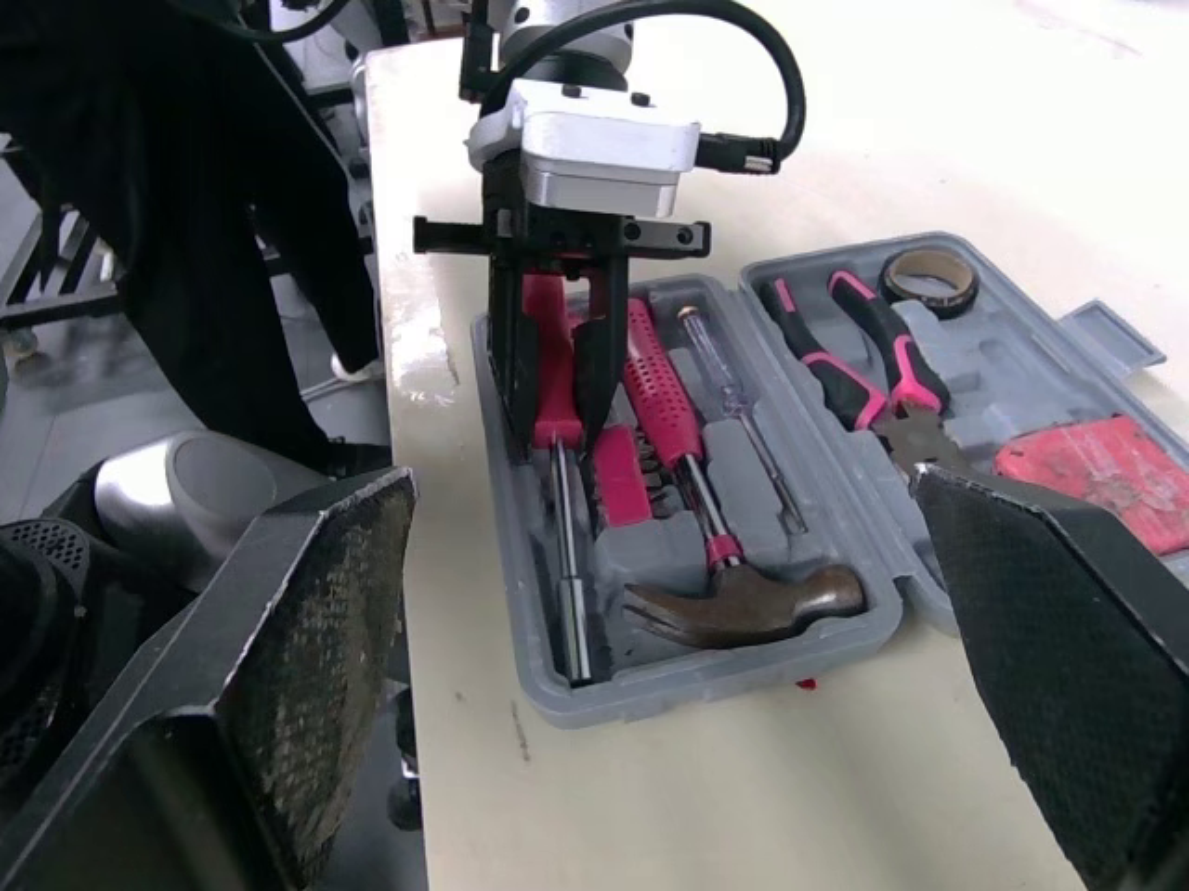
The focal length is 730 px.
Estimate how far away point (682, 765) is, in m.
0.206
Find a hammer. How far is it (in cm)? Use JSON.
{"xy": [749, 611], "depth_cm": 21.9}
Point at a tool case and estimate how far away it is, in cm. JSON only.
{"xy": [1022, 372], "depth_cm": 30.1}
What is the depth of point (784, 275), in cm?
34.3
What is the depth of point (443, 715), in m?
0.222
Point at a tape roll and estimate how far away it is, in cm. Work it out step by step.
Position in the image: (911, 277)
Endpoints: (885, 265), (975, 294)
Size in pixels = sqrt((975 - 885)**2 + (294 - 265)**2) = 95 px
Real size ~ 4.2 cm
Depth = focal length * real size / size in pixels = 730 * 4.2 / 95 = 32.3 cm
